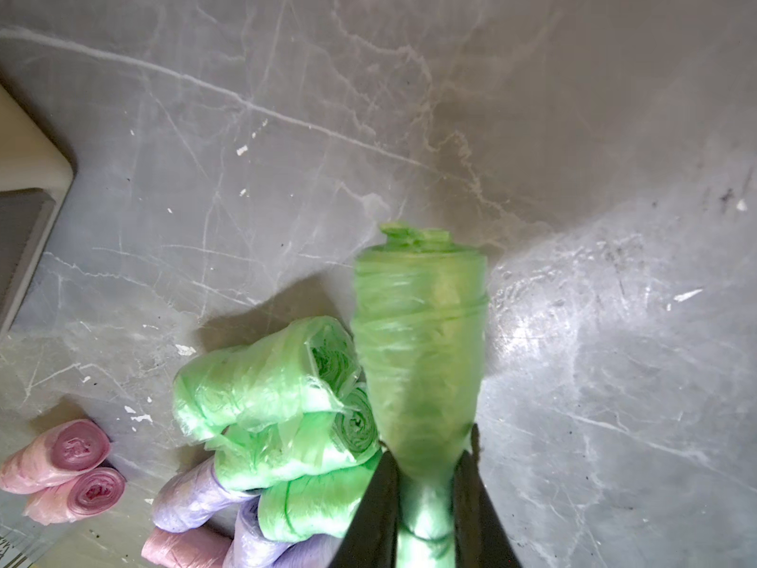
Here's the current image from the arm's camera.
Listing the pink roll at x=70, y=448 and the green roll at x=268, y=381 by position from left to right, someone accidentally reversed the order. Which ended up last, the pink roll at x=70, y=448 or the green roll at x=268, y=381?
the pink roll
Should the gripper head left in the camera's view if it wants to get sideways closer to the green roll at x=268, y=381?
yes
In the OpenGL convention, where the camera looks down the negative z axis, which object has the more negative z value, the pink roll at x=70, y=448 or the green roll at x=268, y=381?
the pink roll
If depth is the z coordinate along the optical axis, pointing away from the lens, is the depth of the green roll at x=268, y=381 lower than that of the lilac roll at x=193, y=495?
yes
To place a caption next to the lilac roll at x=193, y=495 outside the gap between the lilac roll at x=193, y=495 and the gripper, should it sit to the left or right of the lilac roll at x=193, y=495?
left
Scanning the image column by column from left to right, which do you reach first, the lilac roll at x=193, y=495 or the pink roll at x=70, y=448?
the pink roll
